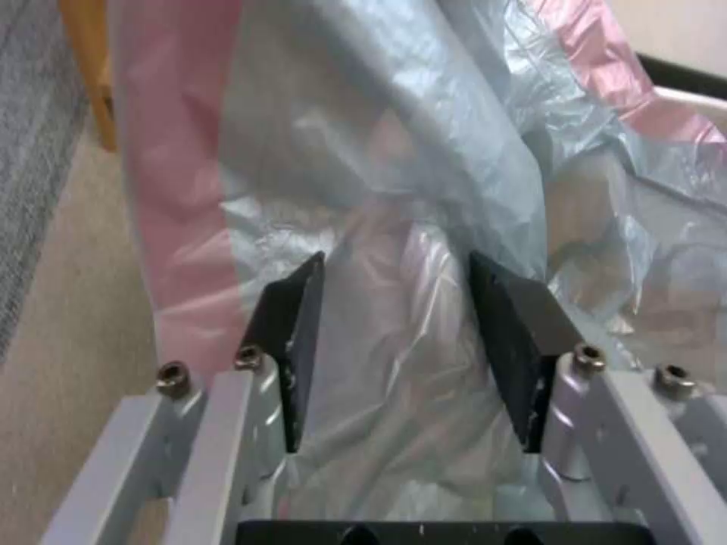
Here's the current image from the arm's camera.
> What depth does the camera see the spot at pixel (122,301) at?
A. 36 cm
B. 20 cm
A
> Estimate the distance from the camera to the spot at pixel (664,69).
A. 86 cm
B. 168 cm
A
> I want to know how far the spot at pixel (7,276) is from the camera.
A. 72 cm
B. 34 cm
B
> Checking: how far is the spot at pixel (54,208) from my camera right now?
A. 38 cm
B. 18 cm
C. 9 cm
A
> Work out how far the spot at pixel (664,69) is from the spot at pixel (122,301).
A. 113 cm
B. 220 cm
A
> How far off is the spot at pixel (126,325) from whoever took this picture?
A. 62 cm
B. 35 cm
B
